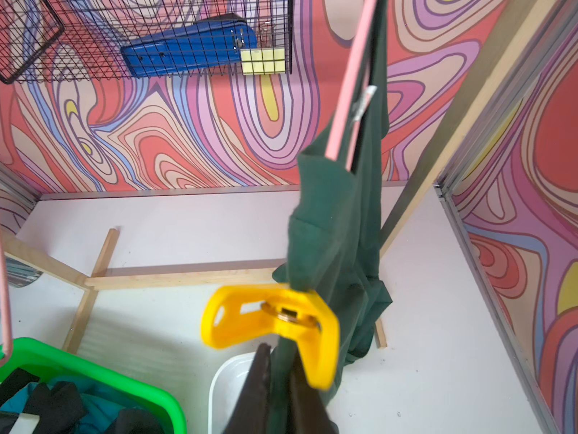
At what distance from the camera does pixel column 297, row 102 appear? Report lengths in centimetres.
52.2 cm, roughly.
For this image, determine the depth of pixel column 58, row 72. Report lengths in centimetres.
Roughly 46.0 cm from the viewpoint.
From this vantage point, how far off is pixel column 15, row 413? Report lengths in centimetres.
26.8 cm or so.
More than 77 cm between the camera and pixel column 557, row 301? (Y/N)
N
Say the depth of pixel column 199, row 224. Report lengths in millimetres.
About 617 mm from the camera.
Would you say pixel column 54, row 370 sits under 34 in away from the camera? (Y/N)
Y
